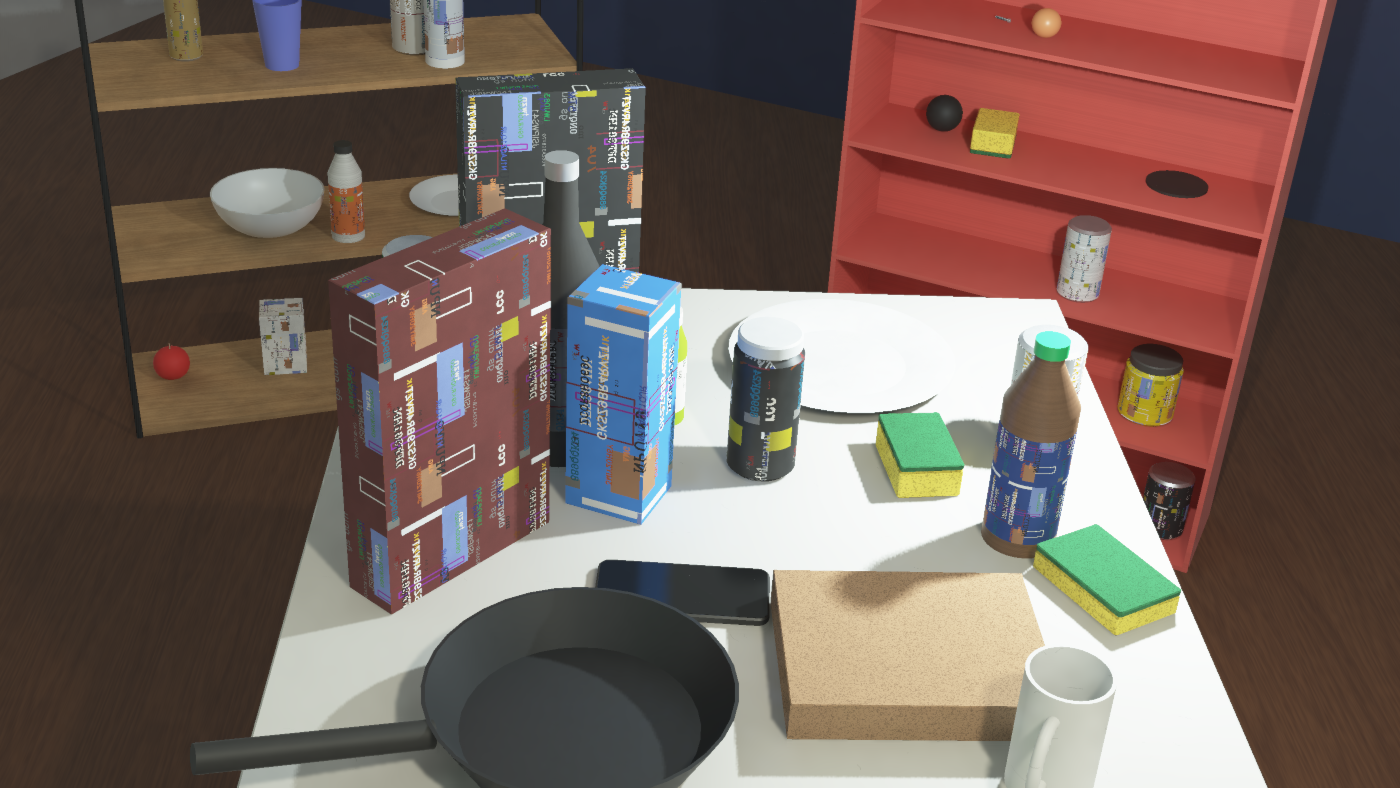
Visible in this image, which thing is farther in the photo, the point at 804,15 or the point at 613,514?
the point at 804,15

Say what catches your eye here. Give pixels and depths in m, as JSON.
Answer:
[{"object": "box", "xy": [621, 392], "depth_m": 1.497}, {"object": "bottle", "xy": [1032, 452], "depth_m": 1.488}]

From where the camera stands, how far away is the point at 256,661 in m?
2.471

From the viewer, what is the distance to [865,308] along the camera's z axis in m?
1.906

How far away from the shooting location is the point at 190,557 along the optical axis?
2.670m

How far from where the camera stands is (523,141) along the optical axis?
5.592 feet

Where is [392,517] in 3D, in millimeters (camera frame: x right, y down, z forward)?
(-247, 99, 1387)

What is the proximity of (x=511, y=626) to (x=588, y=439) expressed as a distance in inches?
8.51

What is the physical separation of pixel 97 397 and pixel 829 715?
82.75 inches

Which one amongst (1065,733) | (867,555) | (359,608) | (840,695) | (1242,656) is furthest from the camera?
(1242,656)

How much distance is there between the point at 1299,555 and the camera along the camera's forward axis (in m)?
2.821

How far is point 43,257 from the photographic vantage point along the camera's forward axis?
11.449 ft

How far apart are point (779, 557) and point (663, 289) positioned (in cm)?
25.9

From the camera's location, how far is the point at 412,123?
4173mm

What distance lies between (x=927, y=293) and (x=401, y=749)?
1.856 meters

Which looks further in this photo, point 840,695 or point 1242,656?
point 1242,656

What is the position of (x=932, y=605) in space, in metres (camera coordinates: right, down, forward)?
(0.192, 0.175, 1.422)

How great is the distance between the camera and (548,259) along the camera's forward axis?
1.415 m
